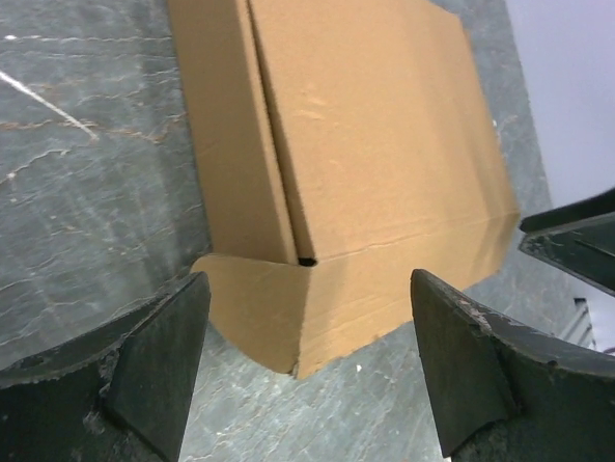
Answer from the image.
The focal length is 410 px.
### What's the depth to the box seen at (x=366, y=136)?
21.6 cm

### Find the distance between the surface at (x=298, y=322) and the surface at (x=519, y=23).
75.2 cm

### I wonder if the surface at (x=289, y=345) is further away from the camera than the surface at (x=271, y=382). Yes or no?
No

### how about the surface at (x=519, y=23), is it farther than 41 cm from the camera
Yes or no?
Yes

### the surface at (x=298, y=322) or the surface at (x=378, y=19) nearer to camera
The surface at (x=298, y=322)

